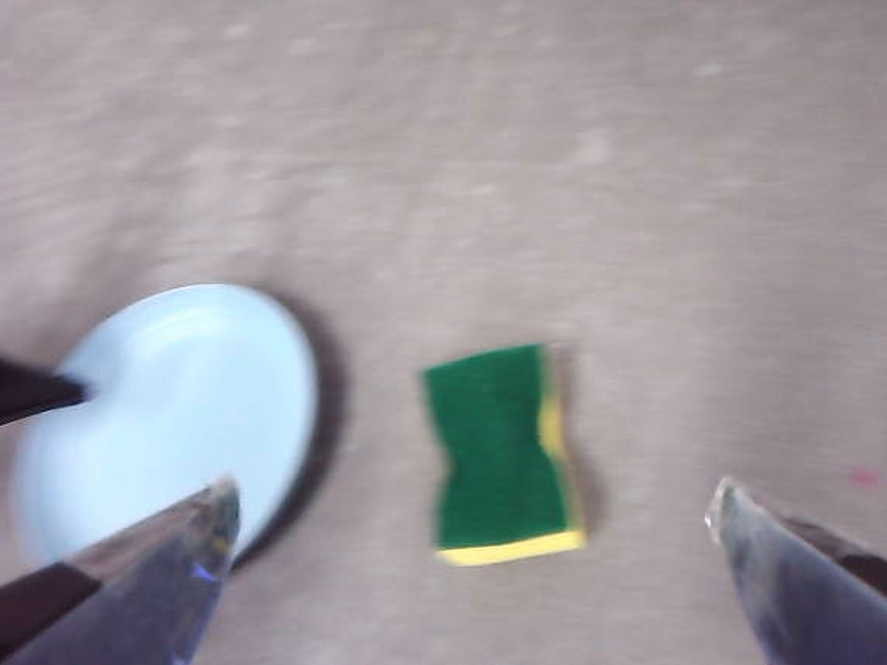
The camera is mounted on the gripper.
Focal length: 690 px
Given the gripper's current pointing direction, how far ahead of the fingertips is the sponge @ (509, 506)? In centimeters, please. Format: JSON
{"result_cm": 16.6}
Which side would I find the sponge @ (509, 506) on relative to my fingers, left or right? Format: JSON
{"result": "right"}
